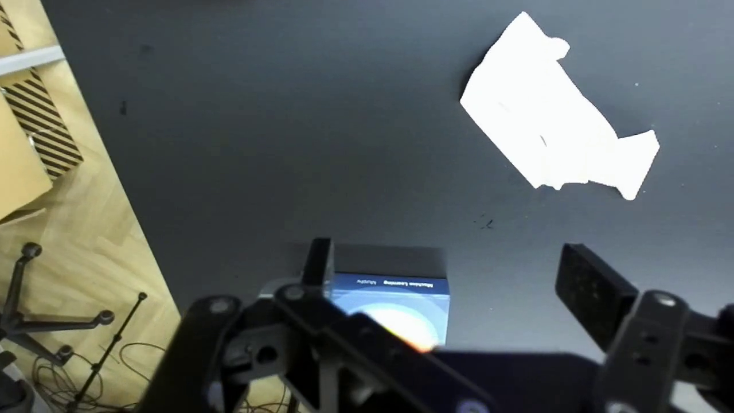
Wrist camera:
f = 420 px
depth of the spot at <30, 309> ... 203.7 centimetres
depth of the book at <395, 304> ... 65.5 centimetres
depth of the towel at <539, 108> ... 51.2 centimetres
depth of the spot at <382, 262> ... 66.4 centimetres
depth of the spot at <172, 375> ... 8.4 centimetres
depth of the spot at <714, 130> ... 51.4 centimetres
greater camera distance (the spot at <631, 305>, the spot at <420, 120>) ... the spot at <420, 120>
